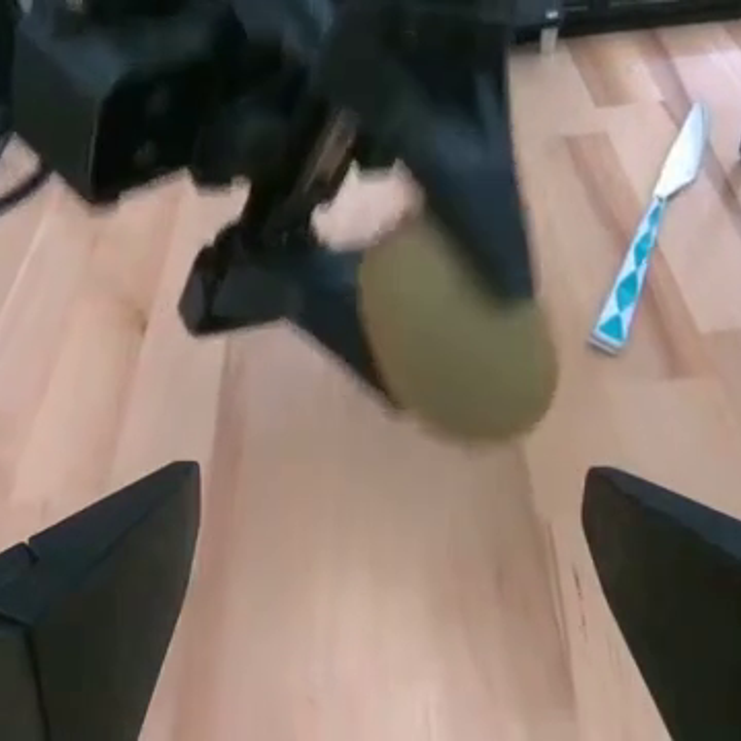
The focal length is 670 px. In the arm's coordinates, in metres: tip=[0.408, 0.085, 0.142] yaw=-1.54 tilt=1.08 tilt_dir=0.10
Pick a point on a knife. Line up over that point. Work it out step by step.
Knife: pixel (682, 165)
Going straight down, the gripper lands at: (429, 725)
Error right in the picture ≈ 0.174 m
Error up in the picture ≈ 0.292 m
Picture right, in the arm's axes = (cos(yaw), sin(yaw)) = (cos(-1.54), sin(-1.54)) = (0.031, -1.000)
Picture up, in the arm's axes = (-sin(yaw), cos(yaw)) = (1.000, 0.031)
Move = error right · picture right + error up · picture up = 0.174 · (0.031, -1.000) + 0.292 · (1.000, 0.031) = (0.297, -0.165) m
New position = tip + move = (0.408, 0.085) + (0.297, -0.165) = (0.705, -0.080) m
Length of the move = √(0.297² + (-0.165)²) = 0.340 m
Lined up already (within 0.02 m)? 0.340 ≥ 0.02, so no
